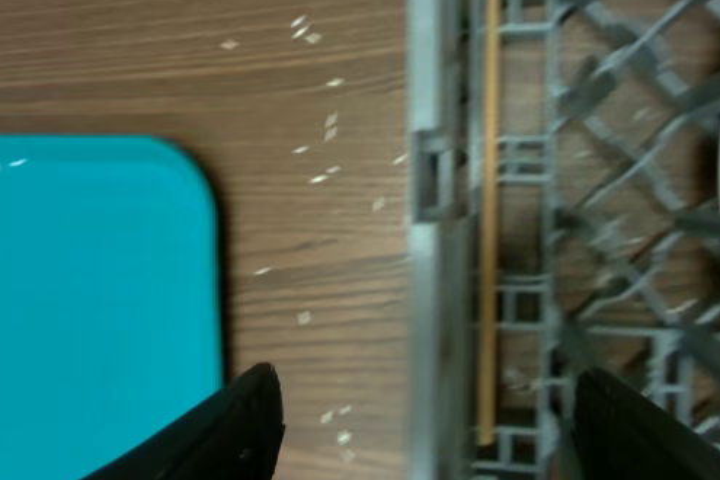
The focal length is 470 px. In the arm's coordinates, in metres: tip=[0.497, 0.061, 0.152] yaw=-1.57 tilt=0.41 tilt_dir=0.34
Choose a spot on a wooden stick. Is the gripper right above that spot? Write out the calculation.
Wooden stick: at (486, 377)
Spot straight below the gripper: (458, 304)
Gap right in the image ≈ 0.010 m
Gap up in the image ≈ -0.048 m
Image right, in the arm's axes = (cos(yaw), sin(yaw)) = (cos(-1.57), sin(-1.57)) = (0.001, -1.000)
Image up, in the arm's axes = (-sin(yaw), cos(yaw)) = (1.000, 0.001)
Move = gap right × image right + gap up × image up = 0.010 × (0.001, -1.000) + (-0.048) × (1.000, 0.001) = (-0.048, -0.010) m
Target = tip + move = (0.497, 0.061) + (-0.048, -0.010) = (0.449, 0.051) m
Distance to move = √((-0.048)² + (-0.010)²) = 0.049 m
Lined up (within 0.02 m)? 0.049 ≥ 0.02, so no
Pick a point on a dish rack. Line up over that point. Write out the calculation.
Dish rack: at (623, 301)
Spot straight below the gripper: (458, 304)
Gap right in the image ≈ 0.075 m
Gap up in the image ≈ -0.010 m
Image right, in the arm's axes = (cos(yaw), sin(yaw)) = (cos(-1.57), sin(-1.57)) = (0.001, -1.000)
Image up, in the arm's axes = (-sin(yaw), cos(yaw)) = (1.000, 0.001)
Move = gap right × image right + gap up × image up = 0.075 × (0.001, -1.000) + (-0.010) × (1.000, 0.001) = (-0.010, -0.075) m
Target = tip + move = (0.497, 0.061) + (-0.010, -0.075) = (0.487, -0.014) m
Distance to move = √((-0.010)² + (-0.075)²) = 0.076 m
Lined up before moving (within 0.02 m)? 0.076 ≥ 0.02, so no
